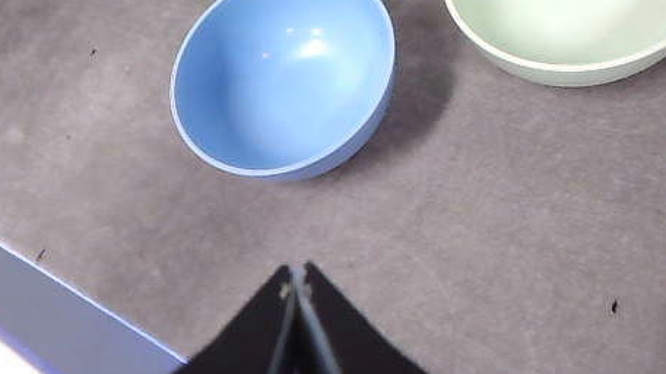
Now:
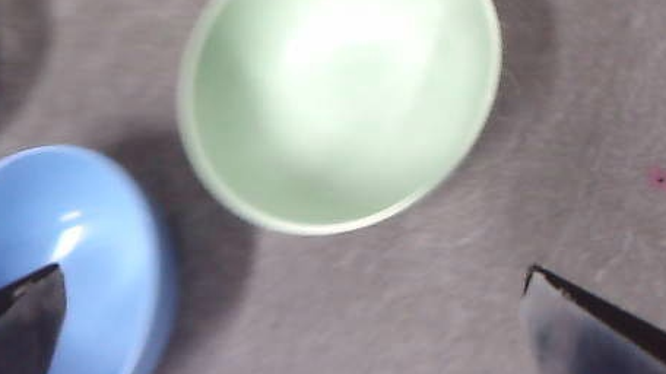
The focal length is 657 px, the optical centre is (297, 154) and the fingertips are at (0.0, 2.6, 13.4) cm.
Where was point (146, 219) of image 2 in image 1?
[392, 37]
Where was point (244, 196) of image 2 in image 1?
[476, 37]
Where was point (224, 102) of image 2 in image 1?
out of view
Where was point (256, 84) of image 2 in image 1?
out of view
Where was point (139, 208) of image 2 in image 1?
[388, 27]
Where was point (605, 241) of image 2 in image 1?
out of view
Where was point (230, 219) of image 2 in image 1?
[435, 73]
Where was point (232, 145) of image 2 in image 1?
[469, 4]
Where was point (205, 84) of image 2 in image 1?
out of view
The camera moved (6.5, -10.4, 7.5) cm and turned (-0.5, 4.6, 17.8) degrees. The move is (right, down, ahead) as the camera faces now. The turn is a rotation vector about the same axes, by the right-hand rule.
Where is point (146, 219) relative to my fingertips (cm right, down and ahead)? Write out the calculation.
Same point in image 1: (392, 37)
Lens distortion: small
With the camera's turn undone = (392, 37) rotated by (0.5, -4.6, -17.8) degrees = (299, 17)
Parallax in y = 17 − 219 = -202 px
Pixels from centre = 17 − 154 = -137 px
Depth = (focal length × move down − pixels from centre × move ahead) ÷ parallax = (657 × (-10.4) − (-137) × 7.5) ÷ (-202) = (-6832.8 − (-1027.5)) ÷ (-202) = -5805.3 ÷ (-202) = 28.7 cm
Right of the camera = (x − centre x) × depth ÷ focal length = (146 − 297) × 28.7 ÷ 657 = -6.6 cm
Down from the camera = (y − centre y) × depth ÷ focal length = (219 − 154) × 28.7 ÷ 657 = 2.8 cm
Offset = (right, down, depth) − fingertips = (-6.6, 2.8, 28.7) − (0.0, 2.6, 13.4) = (-6.6, 0.2, 15.3) cm
Would the fingertips close on that exact spot? no
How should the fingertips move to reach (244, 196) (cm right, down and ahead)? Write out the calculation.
Same point in image 1: (476, 37)
Lens distortion: small
With the camera's turn undone = (476, 37) rotated by (0.5, -4.6, -17.8) degrees = (377, -7)
Parallax in y = -7 − 196 = -203 px
Pixels from centre = -7 − 154 = -161 px
Depth = (focal length × move down − pixels from centre × move ahead) ÷ parallax = (657 × (-10.4) − (-161) × 7.5) ÷ (-203) = (-6832.8 − (-1207.5)) ÷ (-203) = -5625.3 ÷ (-203) = 27.7 cm
Right of the camera = (x − centre x) × depth ÷ focal length = (244 − 297) × 27.7 ÷ 657 = -2.2 cm
Down from the camera = (y − centre y) × depth ÷ focal length = (196 − 154) × 27.7 ÷ 657 = 1.8 cm
Offset = (right, down, depth) − fingertips = (-2.2, 1.8, 27.7) − (0.0, 2.6, 13.4) = (-2.2, -0.8, 14.3) cm
Would the fingertips close on that exact spot? no
